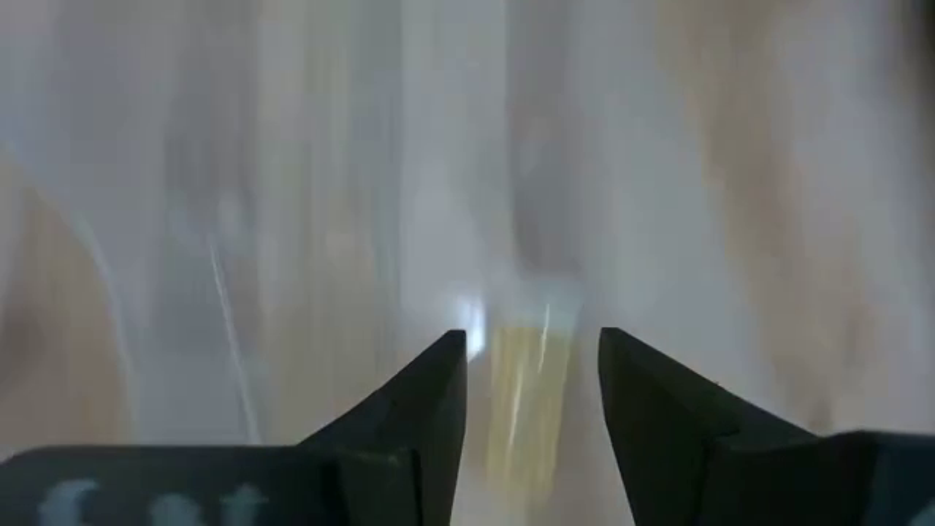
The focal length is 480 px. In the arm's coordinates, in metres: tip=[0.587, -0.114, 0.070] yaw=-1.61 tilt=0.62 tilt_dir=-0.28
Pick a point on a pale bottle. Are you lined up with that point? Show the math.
Pale bottle: pixel (526, 393)
Spot straight below the gripper: (467, 359)
Offset right in the picture ≈ 0.022 m
Offset up in the picture ≈ -0.012 m
Picture right, in the arm's axes = (cos(yaw), sin(yaw)) = (cos(-1.61), sin(-1.61)) = (-0.039, -0.999)
Picture up, in the arm's axes = (-sin(yaw), cos(yaw)) = (0.999, -0.039)
Move = offset right × picture right + offset up × picture up = 0.022 × (-0.039, -0.999) + (-0.012) × (0.999, -0.039) = (-0.013, -0.022) m
Target = tip + move = (0.587, -0.114) + (-0.013, -0.022) = (0.574, -0.136) m
Distance to move = √((-0.013)² + (-0.022)²) = 0.026 m
Lined up (within 0.02 m)? 0.026 ≥ 0.02, so no
